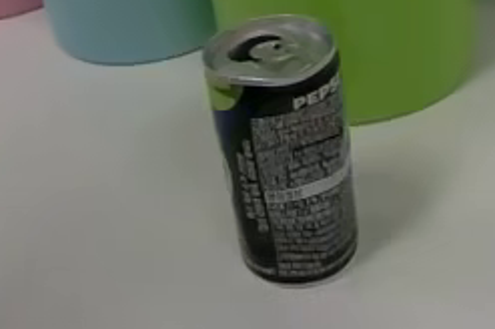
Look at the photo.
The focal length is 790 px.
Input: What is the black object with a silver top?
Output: It is a drink can.
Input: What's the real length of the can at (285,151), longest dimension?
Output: 113 millimetres.
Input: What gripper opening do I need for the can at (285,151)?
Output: 50 millimetres.
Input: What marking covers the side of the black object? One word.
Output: Text
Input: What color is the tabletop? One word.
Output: White
